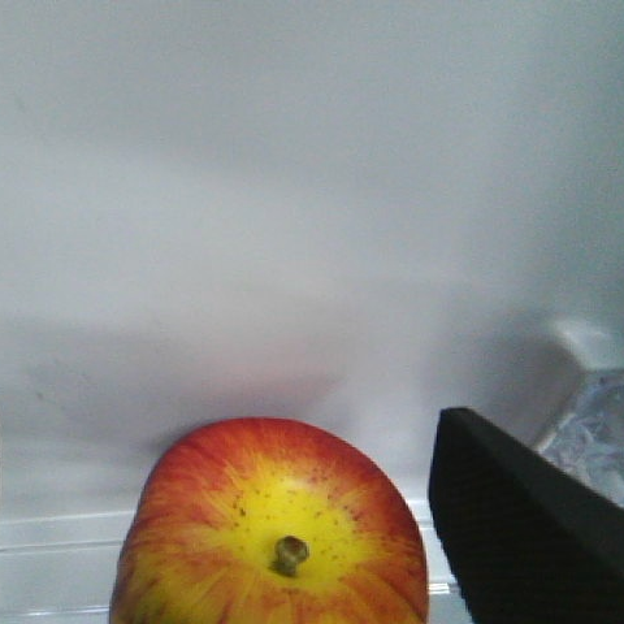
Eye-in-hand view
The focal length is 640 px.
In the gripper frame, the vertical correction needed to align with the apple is 3.1 centimetres down.
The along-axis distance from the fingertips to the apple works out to 1.8 centimetres.
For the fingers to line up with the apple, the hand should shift 1.0 centimetres to the right.
